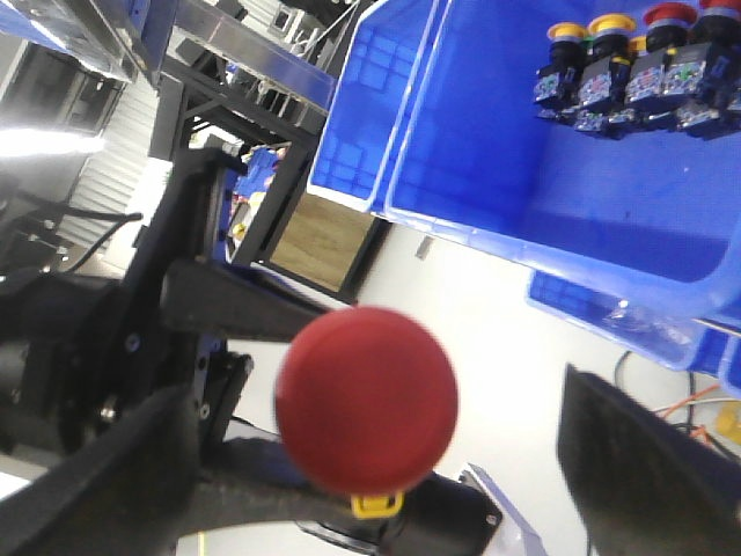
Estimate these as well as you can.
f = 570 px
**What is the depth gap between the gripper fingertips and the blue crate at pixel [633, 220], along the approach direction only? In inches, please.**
14.9

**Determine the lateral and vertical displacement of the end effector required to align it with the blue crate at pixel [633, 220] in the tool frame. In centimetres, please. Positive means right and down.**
(22.3, 6.7)

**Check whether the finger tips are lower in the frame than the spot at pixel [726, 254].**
yes

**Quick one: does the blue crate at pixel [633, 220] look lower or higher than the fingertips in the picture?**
higher

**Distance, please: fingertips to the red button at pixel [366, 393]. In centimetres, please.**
1.0

